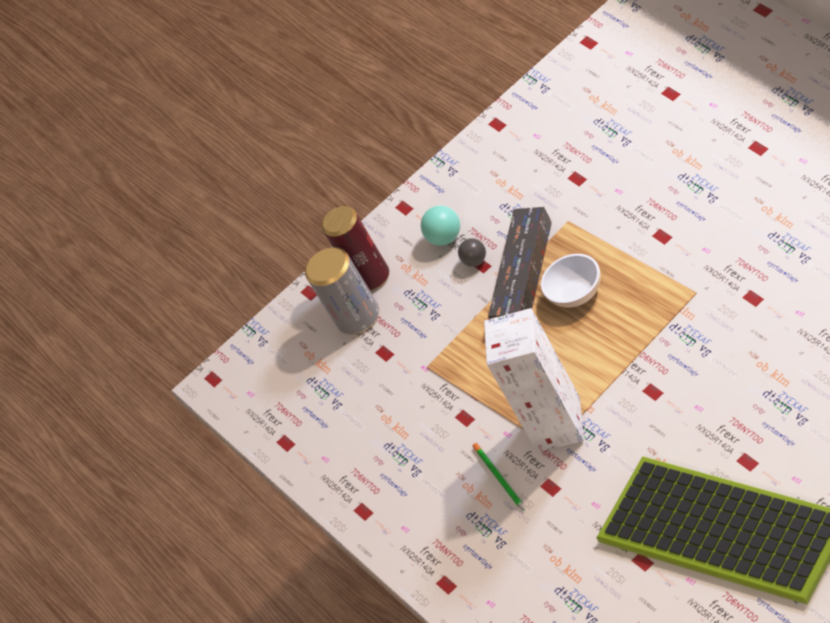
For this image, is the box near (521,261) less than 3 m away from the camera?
no

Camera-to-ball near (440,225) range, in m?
3.88

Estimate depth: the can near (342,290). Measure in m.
3.80

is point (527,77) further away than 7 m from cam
no

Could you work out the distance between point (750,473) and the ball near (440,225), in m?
0.64

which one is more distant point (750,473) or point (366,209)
point (366,209)

